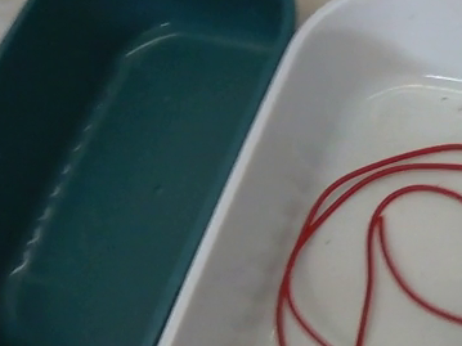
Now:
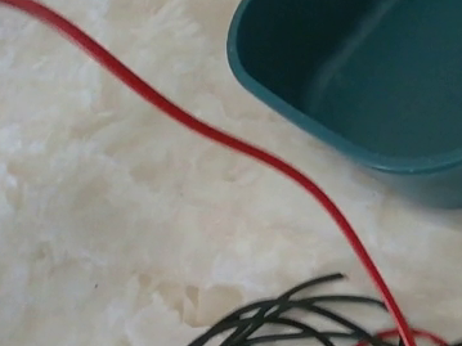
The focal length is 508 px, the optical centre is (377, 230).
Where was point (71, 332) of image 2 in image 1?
out of view
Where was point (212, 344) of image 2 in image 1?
out of view
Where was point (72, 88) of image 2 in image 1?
out of view
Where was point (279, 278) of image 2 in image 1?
out of view
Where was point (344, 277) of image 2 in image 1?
out of view
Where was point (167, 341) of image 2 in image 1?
out of view
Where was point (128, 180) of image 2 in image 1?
out of view
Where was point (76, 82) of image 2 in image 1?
out of view
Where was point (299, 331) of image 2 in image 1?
out of view
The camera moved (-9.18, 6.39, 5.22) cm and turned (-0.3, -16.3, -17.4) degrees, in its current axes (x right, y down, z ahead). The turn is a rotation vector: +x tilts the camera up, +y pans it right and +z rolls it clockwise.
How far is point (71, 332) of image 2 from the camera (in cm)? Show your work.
Same point in image 1: out of view, so can't triangulate
Depth by eye: about 29.2 cm
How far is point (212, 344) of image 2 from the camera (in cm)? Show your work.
Same point in image 1: out of view, so can't triangulate
Depth by eye: about 25.7 cm
